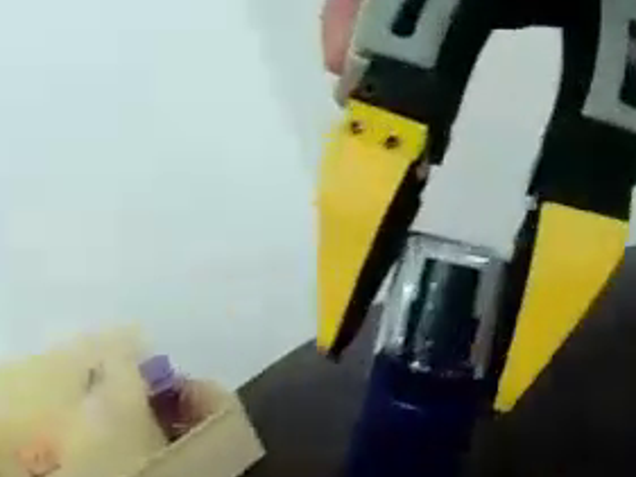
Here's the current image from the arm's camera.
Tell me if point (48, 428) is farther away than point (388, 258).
yes

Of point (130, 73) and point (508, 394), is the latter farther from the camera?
no

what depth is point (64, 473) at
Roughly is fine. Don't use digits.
twelve inches

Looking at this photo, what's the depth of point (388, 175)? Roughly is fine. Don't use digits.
four inches

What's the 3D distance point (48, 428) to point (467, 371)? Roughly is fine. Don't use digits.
sixteen inches

